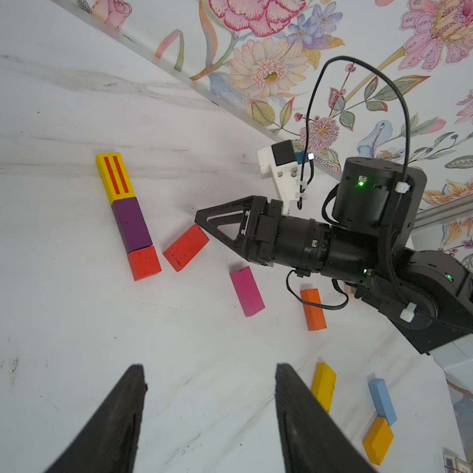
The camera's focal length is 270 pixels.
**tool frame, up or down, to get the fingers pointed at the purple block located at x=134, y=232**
Down

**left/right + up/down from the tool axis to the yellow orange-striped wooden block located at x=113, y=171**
Left 11.7 centimetres, up 0.3 centimetres

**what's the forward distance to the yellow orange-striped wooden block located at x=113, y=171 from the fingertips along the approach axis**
25.2 centimetres

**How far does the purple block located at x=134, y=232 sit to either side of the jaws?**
Left 8.9 centimetres

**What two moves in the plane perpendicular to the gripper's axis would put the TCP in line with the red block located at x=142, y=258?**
Left 7.8 centimetres, down 7.5 centimetres

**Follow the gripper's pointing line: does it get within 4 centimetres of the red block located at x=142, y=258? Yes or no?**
No

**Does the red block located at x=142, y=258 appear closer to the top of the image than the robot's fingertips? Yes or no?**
Yes

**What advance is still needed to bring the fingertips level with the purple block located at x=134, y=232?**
21.2 centimetres

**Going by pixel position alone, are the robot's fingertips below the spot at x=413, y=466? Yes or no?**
No

